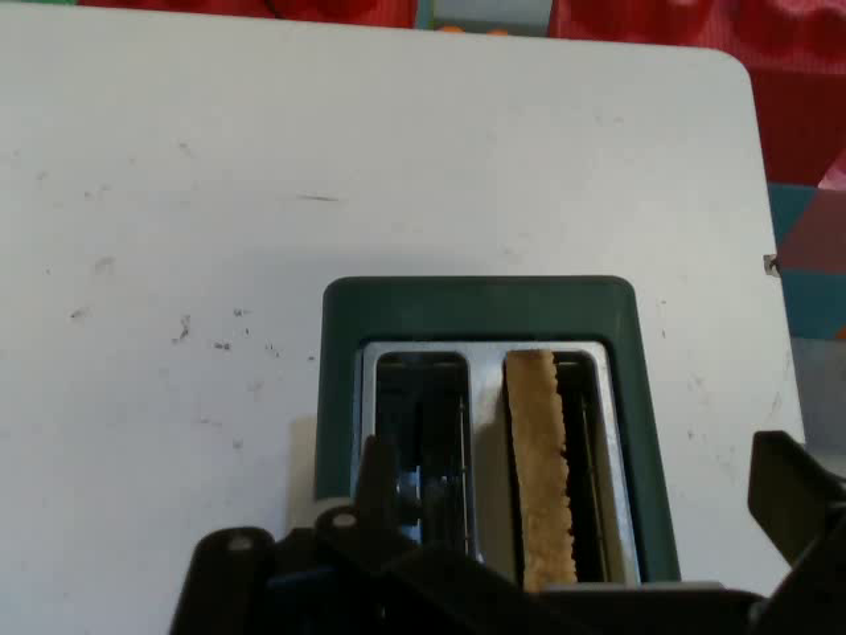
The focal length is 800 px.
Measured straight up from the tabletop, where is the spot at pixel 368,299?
About 6.3 in.
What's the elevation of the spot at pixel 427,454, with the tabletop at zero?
About 3.3 in.
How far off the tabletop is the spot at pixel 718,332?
About 0.0 in.
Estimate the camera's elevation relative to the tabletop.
About 16.9 in.
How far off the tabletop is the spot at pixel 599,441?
About 6.1 in.
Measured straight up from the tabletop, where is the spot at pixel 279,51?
About 0.0 in.
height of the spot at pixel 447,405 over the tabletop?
About 4.6 in.
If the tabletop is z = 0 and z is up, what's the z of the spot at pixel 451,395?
About 4.9 in.
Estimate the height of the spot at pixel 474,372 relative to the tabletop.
About 6.3 in.
